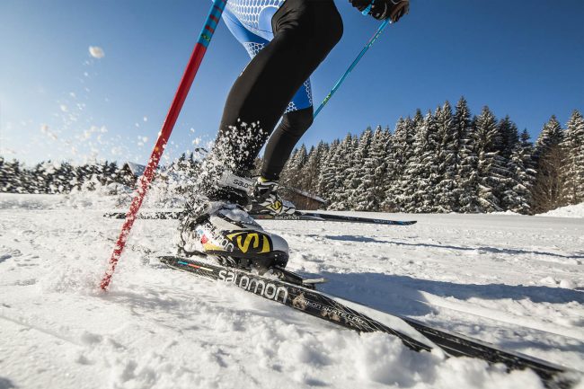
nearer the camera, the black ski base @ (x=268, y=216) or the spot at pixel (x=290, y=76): the spot at pixel (x=290, y=76)
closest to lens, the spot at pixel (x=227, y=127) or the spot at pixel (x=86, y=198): the spot at pixel (x=227, y=127)
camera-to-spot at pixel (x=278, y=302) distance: 72.3 centimeters
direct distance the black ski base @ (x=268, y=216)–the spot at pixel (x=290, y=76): 105.6 centimeters
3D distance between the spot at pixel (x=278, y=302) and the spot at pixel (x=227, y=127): 41.8 centimeters
